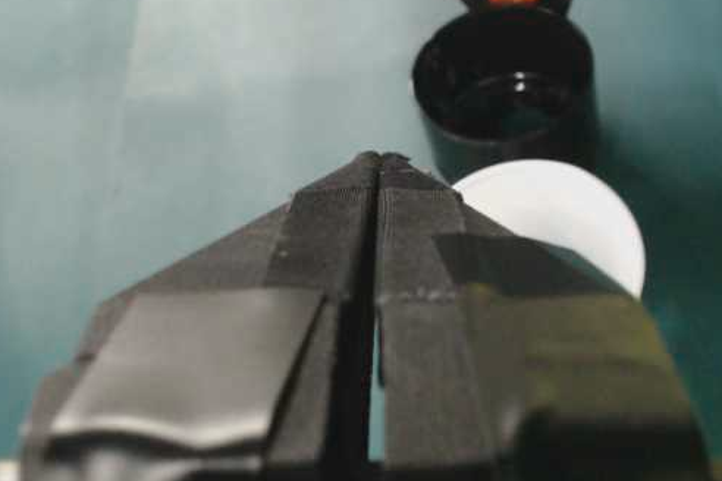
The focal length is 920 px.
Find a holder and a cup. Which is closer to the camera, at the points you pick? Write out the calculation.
Holder: at (504, 91), depth ≈ 40.4 cm
Cup: at (570, 223), depth ≈ 33.1 cm
Depths: 33.1 < 40.4
Closer to the camera: cup
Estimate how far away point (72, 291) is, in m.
0.417
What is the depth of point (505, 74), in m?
0.402
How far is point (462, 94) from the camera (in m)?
0.398
